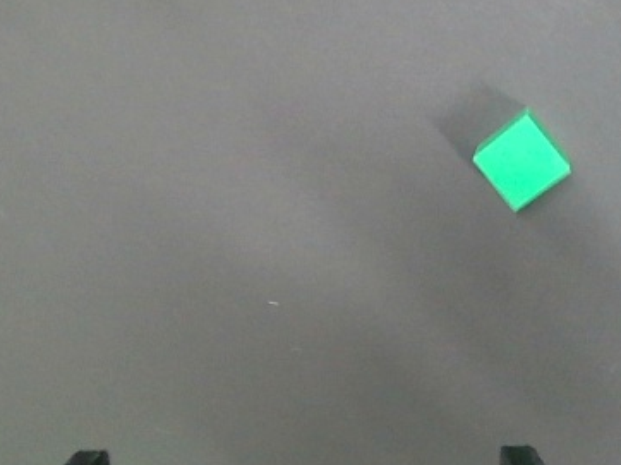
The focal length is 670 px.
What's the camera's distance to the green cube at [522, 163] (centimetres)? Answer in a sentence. The green cube at [522, 163] sits 33.6 centimetres from the camera.
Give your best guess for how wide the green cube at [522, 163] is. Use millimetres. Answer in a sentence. The green cube at [522, 163] measures 35 millimetres across.
